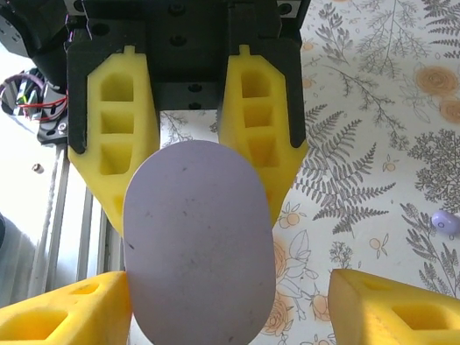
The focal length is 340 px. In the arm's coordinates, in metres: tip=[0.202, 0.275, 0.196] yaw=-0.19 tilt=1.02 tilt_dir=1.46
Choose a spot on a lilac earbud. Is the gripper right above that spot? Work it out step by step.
Lilac earbud: pixel (449, 223)
Where the gripper would land: (231, 287)
Error right in the picture ≈ 0.147 m
Error up in the picture ≈ 0.075 m
Picture right, in the arm's axes = (cos(yaw), sin(yaw)) = (cos(-0.19), sin(-0.19)) = (0.982, -0.189)
Picture up, in the arm's axes = (-sin(yaw), cos(yaw)) = (0.189, 0.982)
Move = error right × picture right + error up × picture up = 0.147 × (0.982, -0.189) + 0.075 × (0.189, 0.982) = (0.159, 0.046) m
New position = tip + move = (0.202, 0.275) + (0.159, 0.046) = (0.361, 0.321) m
Length of the move = √(0.159² + 0.046²) = 0.166 m
Lined up (within 0.02 m)? 0.166 ≥ 0.02, so no
